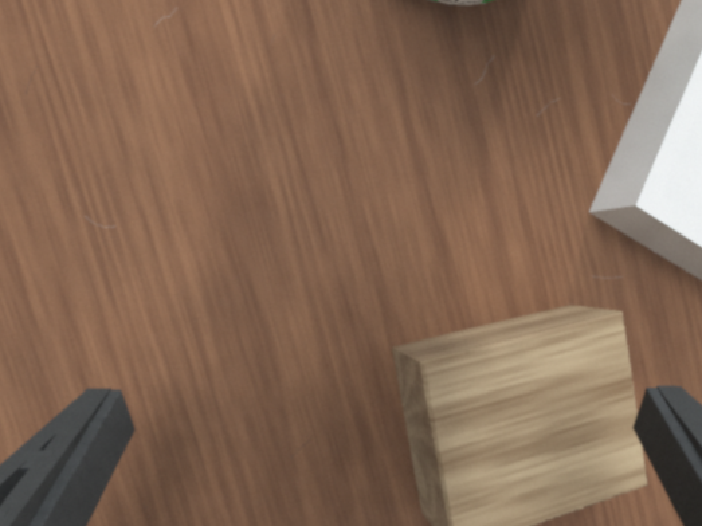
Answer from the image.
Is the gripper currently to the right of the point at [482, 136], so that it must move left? no
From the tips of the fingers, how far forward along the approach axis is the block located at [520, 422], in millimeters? 25
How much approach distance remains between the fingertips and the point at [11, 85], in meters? 0.060
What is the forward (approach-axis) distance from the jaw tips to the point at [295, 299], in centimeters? 4.9
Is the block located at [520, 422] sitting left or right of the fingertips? right
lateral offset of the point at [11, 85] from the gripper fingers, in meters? 0.089 left
